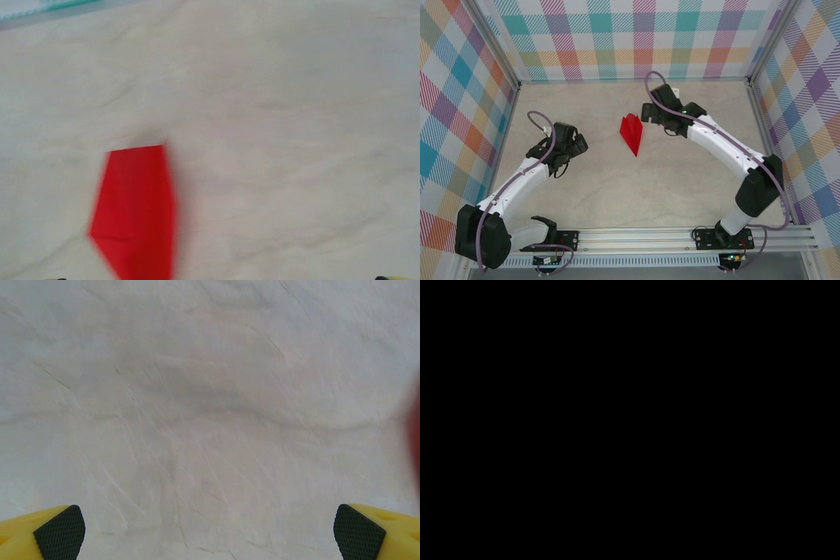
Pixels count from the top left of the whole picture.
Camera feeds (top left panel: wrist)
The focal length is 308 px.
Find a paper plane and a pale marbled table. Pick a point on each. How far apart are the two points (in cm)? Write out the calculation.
Paper plane: pixel (138, 232), depth: about 29.8 cm
Pale marbled table: pixel (329, 146), depth: about 31.5 cm
Gap across the image: about 21.0 cm
Depth gap = 31.5 - 29.8 = 1.7 cm
Distance = sqrt(gap across the image^2 + depth gap^2) = sqrt(21.0^2 + 1.7^2) = 21.1 cm
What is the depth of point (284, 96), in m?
0.336
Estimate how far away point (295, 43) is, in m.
0.350
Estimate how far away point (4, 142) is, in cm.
38.2
